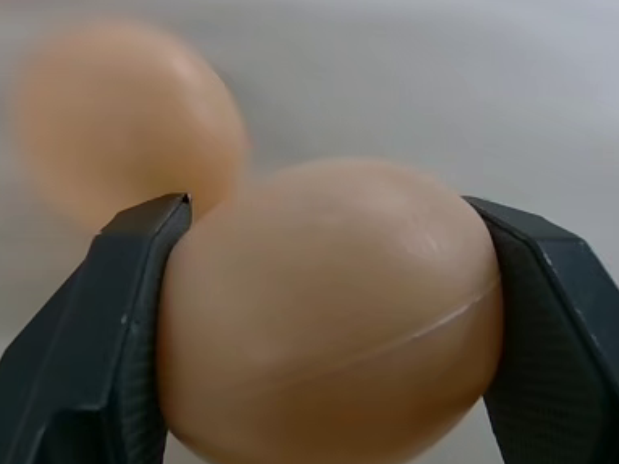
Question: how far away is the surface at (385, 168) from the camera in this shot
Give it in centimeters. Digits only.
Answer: 8

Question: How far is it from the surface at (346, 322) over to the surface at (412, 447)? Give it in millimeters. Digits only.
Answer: 17

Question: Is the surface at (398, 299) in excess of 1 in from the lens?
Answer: yes

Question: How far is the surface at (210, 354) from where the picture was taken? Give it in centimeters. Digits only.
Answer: 7

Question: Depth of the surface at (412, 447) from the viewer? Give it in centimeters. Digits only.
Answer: 8

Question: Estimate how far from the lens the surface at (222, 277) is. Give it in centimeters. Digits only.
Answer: 7

